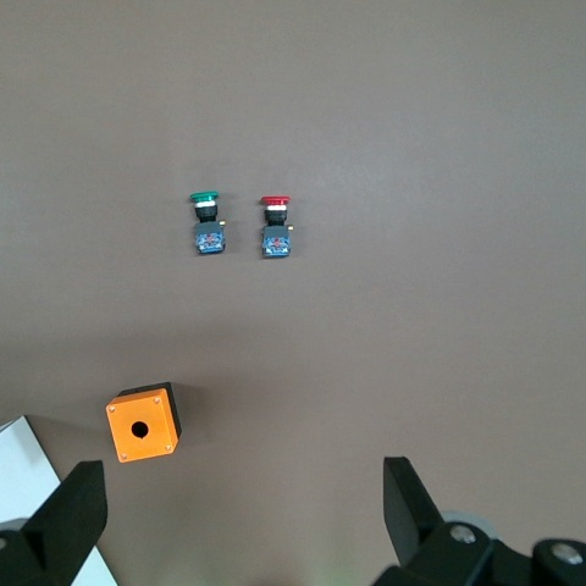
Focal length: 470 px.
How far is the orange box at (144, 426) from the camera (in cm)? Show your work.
Physical span ~ 8.9 cm
Opposite edges: (136, 389), (152, 457)
Apparent span = sqrt((152 - 136)**2 + (457 - 389)**2) = 70 px
Depth = focal length * physical span / apparent span = 470 * 8.9 / 70 = 59.8 cm
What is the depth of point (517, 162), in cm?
62.8
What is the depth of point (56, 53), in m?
0.609
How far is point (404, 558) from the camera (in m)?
0.129
